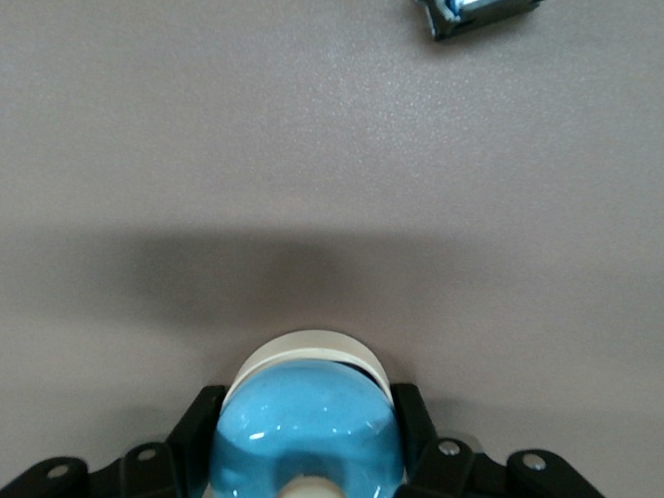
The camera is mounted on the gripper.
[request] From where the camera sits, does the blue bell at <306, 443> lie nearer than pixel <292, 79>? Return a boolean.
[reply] true
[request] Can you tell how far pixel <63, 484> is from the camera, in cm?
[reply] 10.0
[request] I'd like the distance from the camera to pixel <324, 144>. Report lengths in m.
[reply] 0.137
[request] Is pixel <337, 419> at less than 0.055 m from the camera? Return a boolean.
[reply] false
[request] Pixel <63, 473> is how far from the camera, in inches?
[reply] 4.1
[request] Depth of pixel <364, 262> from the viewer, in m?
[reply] 0.143
